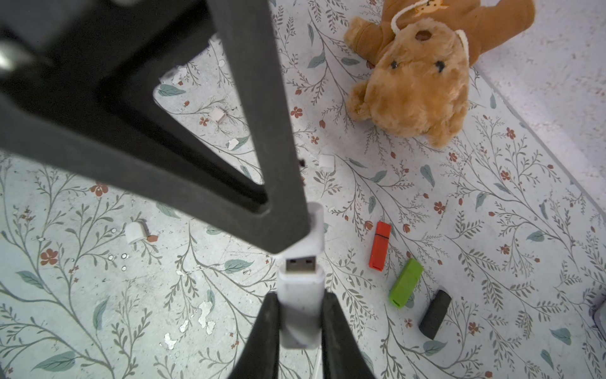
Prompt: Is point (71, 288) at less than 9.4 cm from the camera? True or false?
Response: False

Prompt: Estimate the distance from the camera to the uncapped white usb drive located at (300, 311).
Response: Around 8.8 cm

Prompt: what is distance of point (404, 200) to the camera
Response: Around 29.2 cm

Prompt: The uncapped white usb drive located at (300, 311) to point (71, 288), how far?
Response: Around 26.8 cm

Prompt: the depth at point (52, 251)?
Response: Around 21.9 cm

